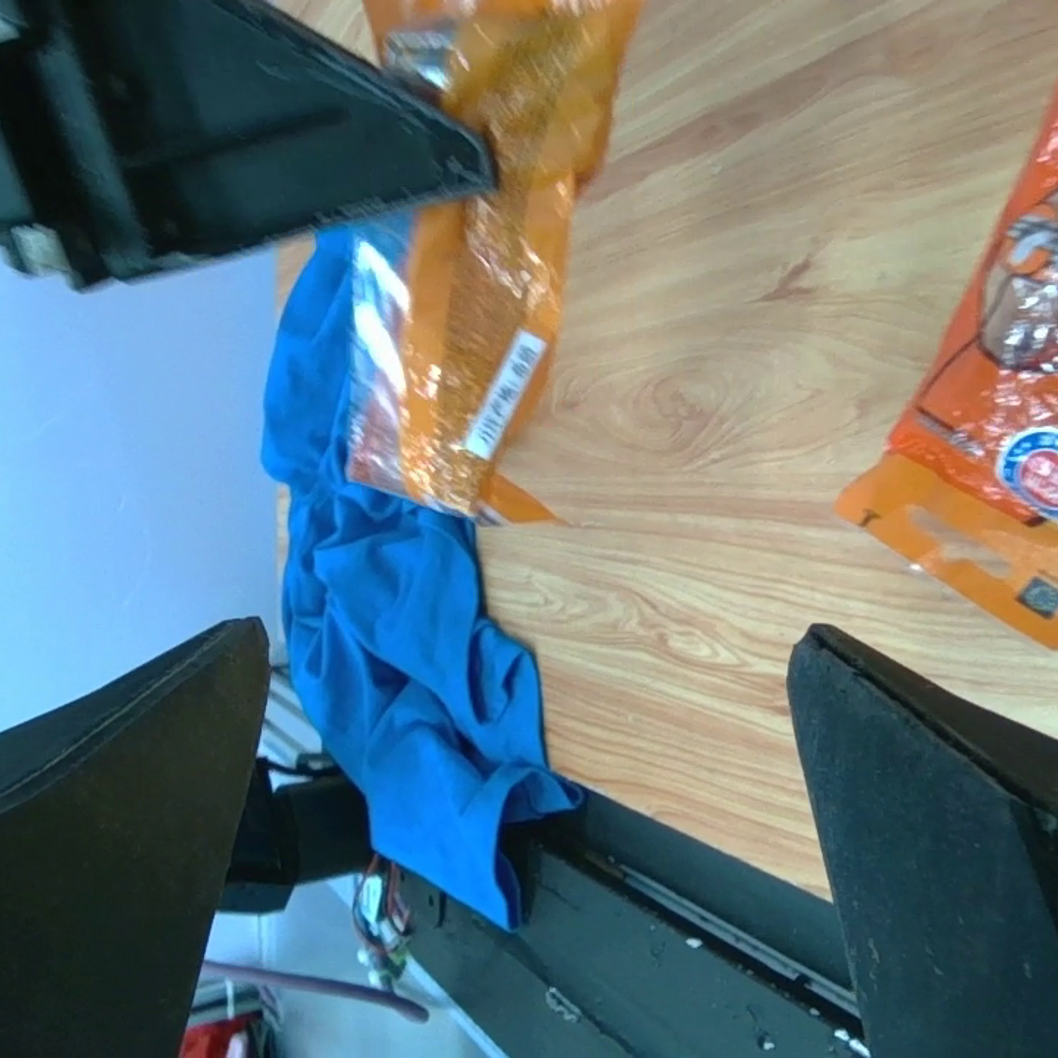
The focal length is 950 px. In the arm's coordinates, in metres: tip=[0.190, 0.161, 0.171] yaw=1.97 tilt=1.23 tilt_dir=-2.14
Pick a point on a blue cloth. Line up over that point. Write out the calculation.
Blue cloth: pixel (410, 673)
Spot straight below the gripper: (1036, 596)
Offset right in the picture ≈ -0.356 m
Offset up in the picture ≈ -0.062 m
Picture right, in the arm's axes = (cos(yaw), sin(yaw)) = (cos(1.97), sin(1.97)) = (-0.389, 0.921)
Picture up, in the arm's axes = (-sin(yaw), cos(yaw)) = (-0.921, -0.389)
Move = offset right × picture right + offset up × picture up = -0.356 × (-0.389, 0.921) + (-0.062) × (-0.921, -0.389) = (0.196, -0.304) m
Target = tip + move = (0.190, 0.161) + (0.196, -0.304) = (0.386, -0.143) m
Length of the move = √(0.196² + (-0.304)²) = 0.362 m
Already lined up (within 0.02 m)? 0.362 ≥ 0.02, so no
